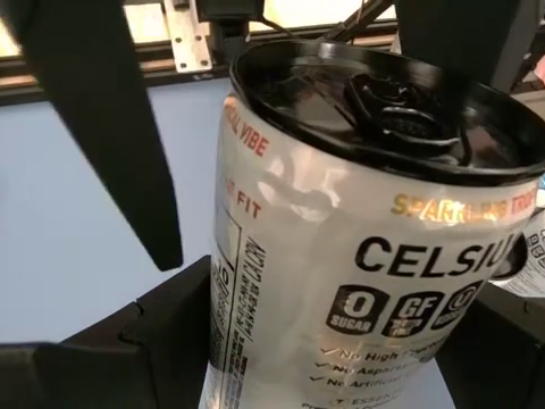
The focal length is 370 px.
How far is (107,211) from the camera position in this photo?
452 millimetres

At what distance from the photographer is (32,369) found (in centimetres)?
3.7

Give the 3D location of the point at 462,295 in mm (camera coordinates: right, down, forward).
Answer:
(34, 16, 64)

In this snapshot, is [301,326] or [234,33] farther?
[234,33]

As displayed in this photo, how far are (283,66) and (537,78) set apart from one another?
0.812 meters

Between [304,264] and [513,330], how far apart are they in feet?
0.130

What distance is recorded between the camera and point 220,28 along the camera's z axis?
490 mm

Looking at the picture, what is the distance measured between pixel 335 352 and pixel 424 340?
17mm

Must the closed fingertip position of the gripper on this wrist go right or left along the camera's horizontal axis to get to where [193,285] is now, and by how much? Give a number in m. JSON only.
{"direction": "left", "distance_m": 0.031}

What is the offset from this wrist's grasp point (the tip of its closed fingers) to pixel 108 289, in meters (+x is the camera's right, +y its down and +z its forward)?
(-0.192, 0.072, 0.295)

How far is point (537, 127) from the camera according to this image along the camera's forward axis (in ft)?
0.223

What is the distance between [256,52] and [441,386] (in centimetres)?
41.5

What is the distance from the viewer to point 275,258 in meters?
0.062

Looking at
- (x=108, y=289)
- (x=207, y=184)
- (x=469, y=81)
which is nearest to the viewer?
(x=469, y=81)

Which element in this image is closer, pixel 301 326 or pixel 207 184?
pixel 301 326

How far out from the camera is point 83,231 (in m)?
0.437

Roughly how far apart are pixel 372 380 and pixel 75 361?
54mm

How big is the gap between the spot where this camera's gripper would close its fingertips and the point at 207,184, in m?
0.386

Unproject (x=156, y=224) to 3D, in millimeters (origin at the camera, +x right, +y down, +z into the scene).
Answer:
(-25, 4, 80)

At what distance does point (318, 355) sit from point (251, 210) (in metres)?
0.030

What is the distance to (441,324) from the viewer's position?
6.7cm

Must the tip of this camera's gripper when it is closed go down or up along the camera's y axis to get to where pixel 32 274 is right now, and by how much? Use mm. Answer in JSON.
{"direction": "down", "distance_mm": 57}

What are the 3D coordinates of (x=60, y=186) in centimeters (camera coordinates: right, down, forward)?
(-26.4, -2.2, 46.4)

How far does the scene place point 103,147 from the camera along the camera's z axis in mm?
67

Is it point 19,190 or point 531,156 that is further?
point 19,190

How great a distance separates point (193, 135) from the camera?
0.519 m

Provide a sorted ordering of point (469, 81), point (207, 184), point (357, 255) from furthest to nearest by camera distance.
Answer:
point (207, 184)
point (469, 81)
point (357, 255)
